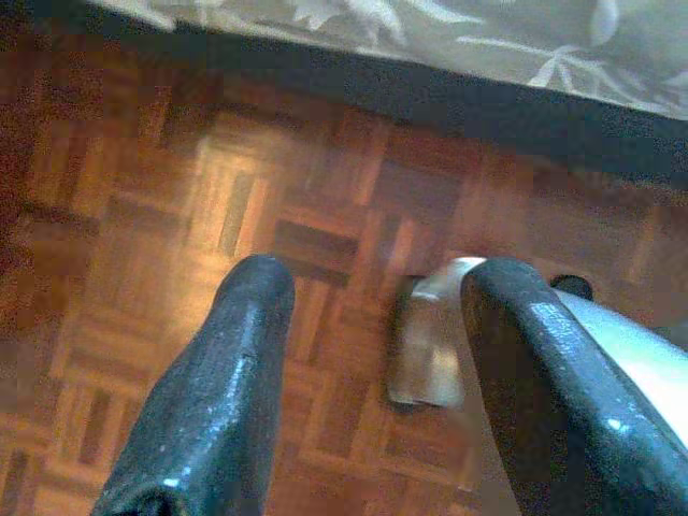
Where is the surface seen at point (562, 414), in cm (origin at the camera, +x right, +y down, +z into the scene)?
(3.1, 2.2, 6.1)

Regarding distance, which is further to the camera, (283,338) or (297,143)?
(297,143)

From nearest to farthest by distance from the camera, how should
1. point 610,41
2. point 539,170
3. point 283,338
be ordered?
point 283,338, point 610,41, point 539,170

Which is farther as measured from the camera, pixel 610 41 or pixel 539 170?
pixel 539 170

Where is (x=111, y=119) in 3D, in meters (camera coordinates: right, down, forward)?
(-0.351, -0.210, 0.651)

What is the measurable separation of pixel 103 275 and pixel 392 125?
0.50m

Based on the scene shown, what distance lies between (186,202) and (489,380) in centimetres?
64.0

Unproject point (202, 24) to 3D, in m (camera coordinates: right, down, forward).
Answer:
(-0.143, -0.238, 0.436)

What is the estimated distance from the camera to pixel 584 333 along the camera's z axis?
6.9 cm

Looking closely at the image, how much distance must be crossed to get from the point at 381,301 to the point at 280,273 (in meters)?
0.58

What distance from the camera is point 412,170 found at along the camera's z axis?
0.65 meters

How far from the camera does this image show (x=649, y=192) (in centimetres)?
64.4

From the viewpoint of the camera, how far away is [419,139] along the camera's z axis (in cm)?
64.0

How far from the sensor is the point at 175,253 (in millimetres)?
668

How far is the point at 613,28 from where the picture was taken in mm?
283

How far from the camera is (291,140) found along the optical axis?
2.112ft

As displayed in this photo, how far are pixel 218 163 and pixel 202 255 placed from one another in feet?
0.46

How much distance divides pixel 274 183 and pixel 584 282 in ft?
1.62

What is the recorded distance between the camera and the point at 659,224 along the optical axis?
0.65 m

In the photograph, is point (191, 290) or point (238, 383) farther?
point (191, 290)

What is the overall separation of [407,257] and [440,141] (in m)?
0.18

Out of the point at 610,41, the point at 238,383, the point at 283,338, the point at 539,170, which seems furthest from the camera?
the point at 539,170

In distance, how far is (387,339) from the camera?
67.8cm
